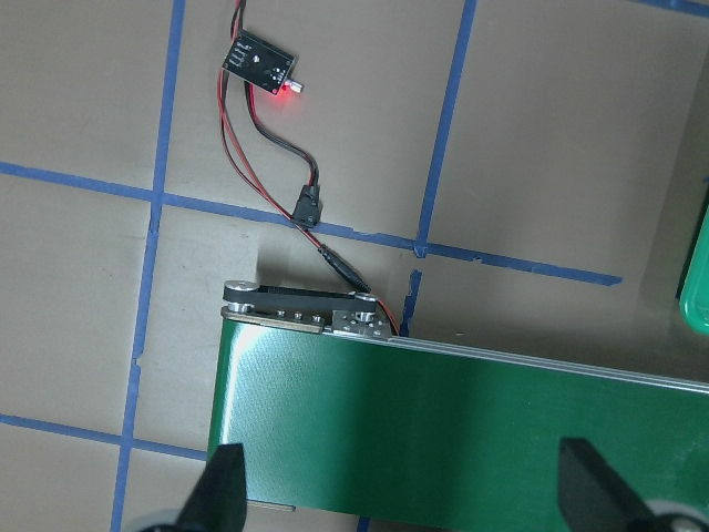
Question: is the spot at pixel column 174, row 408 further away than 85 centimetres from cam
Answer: no

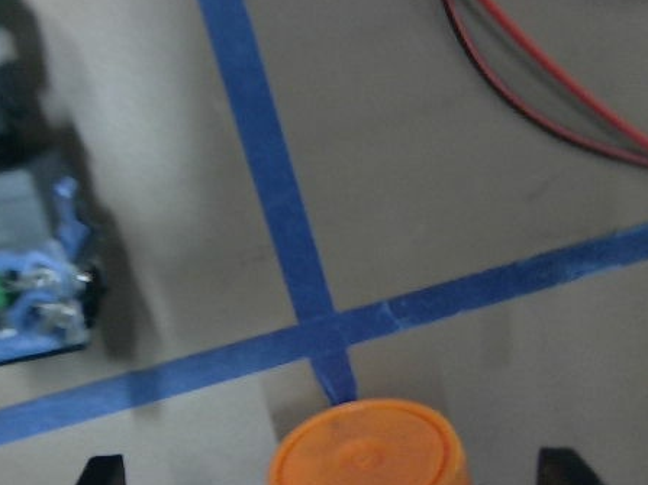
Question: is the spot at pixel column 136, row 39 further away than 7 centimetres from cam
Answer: yes

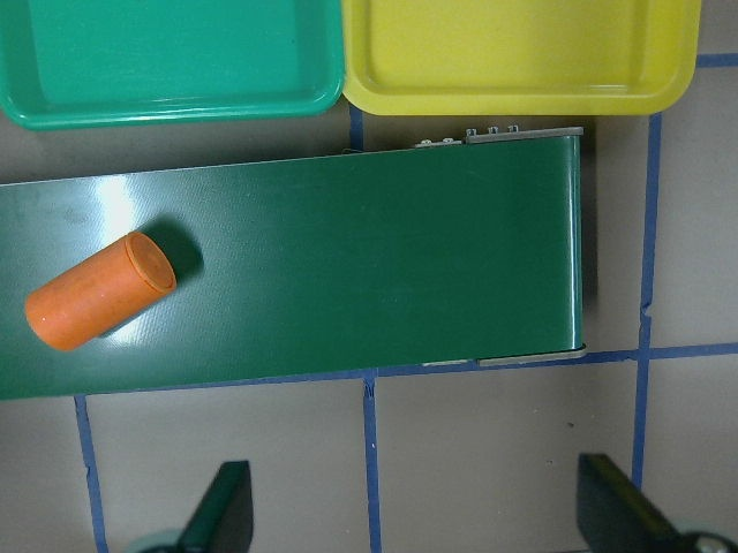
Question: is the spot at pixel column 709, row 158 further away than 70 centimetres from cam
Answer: no

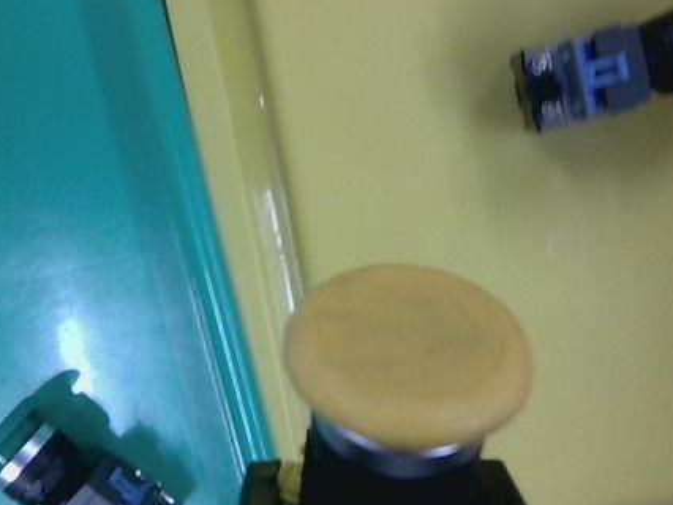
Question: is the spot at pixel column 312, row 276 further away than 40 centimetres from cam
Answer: no

